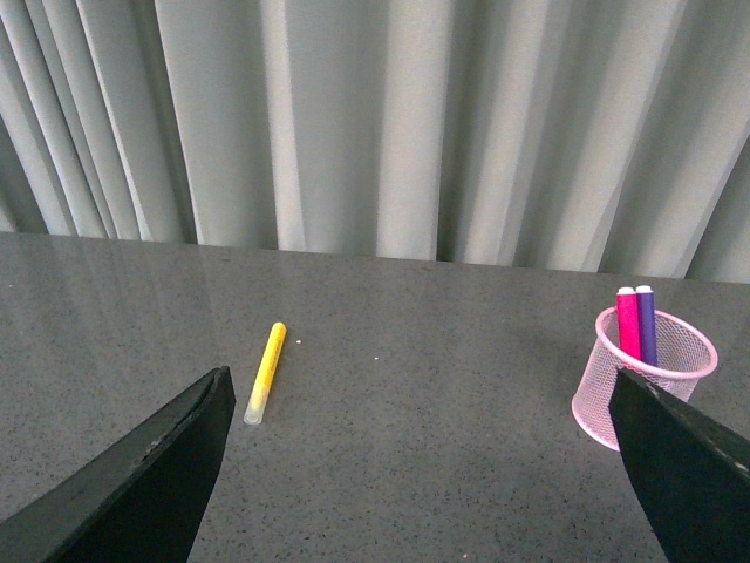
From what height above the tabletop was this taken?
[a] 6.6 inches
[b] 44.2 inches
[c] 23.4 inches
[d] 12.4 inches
[d]
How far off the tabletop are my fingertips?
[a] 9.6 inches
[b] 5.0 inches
[a]
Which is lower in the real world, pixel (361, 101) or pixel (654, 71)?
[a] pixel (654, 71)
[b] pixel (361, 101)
[b]
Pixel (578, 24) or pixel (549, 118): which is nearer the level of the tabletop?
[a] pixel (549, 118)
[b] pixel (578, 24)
[a]
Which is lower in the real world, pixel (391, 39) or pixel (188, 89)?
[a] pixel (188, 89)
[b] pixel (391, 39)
[a]
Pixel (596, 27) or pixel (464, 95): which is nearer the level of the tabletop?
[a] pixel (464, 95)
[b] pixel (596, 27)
[a]
